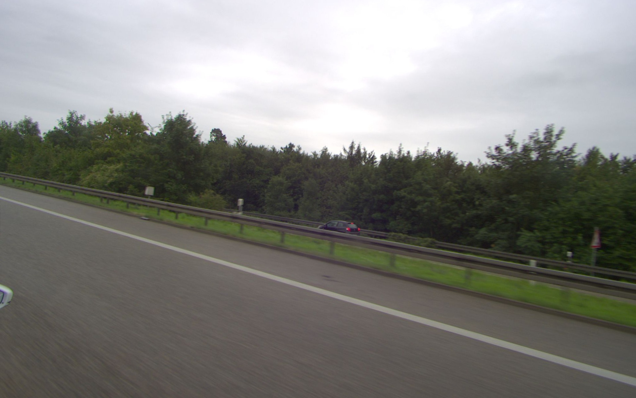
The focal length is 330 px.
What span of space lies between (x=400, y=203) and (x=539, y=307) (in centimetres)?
2713

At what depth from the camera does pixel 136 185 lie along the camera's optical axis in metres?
23.5

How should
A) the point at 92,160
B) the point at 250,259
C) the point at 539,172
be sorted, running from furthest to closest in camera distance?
the point at 92,160 > the point at 539,172 > the point at 250,259

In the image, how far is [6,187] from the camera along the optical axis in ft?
74.3

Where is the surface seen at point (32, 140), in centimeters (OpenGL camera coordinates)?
(-3208, 724, -3660)

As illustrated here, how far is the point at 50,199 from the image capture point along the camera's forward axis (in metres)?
17.7

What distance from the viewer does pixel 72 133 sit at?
37246 mm

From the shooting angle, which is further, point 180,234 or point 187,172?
point 187,172

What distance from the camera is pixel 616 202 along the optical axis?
19136 mm

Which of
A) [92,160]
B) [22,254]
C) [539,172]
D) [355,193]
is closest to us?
[22,254]

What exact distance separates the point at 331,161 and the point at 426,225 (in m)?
31.1

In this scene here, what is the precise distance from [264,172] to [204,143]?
119 ft

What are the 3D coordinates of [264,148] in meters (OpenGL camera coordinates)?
(-12.85, 13.40, -76.41)

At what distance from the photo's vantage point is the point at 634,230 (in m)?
18.6

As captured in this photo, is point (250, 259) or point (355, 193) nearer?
point (250, 259)

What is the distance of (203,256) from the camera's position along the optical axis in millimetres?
7621

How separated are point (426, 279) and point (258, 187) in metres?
56.6

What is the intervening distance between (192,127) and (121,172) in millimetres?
6125

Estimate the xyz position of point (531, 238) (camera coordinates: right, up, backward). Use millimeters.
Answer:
(13934, -1942, -21470)

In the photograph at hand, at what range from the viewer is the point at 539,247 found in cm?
2127

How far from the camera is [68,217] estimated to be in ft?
37.7

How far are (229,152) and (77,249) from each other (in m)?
66.7

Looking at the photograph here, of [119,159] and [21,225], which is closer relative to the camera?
[21,225]
